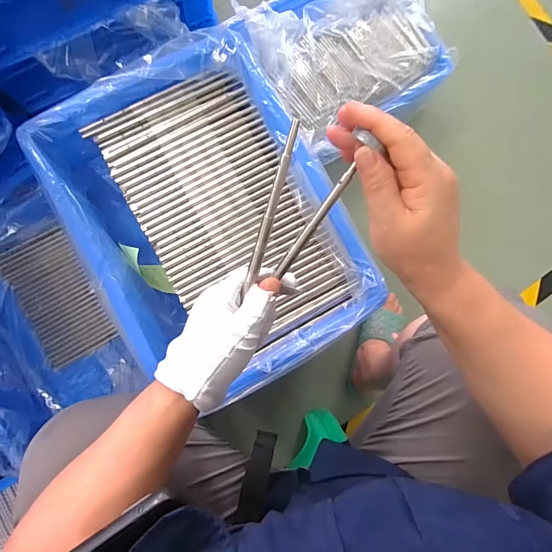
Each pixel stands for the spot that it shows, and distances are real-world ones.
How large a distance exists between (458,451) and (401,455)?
2.68 inches

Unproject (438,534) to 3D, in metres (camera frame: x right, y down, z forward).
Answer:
(0.093, 0.147, 0.195)

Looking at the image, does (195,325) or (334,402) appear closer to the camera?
(195,325)

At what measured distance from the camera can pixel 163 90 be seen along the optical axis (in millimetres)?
458

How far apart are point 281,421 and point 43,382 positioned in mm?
479

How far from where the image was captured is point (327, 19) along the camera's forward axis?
664 mm

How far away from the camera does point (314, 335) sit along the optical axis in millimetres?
411

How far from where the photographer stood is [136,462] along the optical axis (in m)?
0.240

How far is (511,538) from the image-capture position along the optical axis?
0.188m

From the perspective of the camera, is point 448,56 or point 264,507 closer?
point 264,507

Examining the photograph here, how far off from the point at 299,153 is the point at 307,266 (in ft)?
0.473

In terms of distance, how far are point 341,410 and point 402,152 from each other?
0.630 metres

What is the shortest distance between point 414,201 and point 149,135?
37.7 centimetres

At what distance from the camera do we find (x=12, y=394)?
58.8cm

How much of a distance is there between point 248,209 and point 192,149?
0.365 ft

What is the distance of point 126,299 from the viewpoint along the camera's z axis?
0.402 metres

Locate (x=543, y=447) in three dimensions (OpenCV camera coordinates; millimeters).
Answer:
(196, 125, 250)

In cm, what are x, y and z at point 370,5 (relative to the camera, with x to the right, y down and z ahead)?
(18.5, -53.1, 67.0)

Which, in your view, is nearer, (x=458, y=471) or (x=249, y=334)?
(x=249, y=334)

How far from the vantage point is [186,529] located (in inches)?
8.23

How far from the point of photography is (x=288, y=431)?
0.721 m

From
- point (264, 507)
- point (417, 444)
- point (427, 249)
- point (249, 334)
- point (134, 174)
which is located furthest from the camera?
point (134, 174)

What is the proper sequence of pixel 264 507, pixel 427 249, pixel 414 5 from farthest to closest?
pixel 414 5 → pixel 264 507 → pixel 427 249
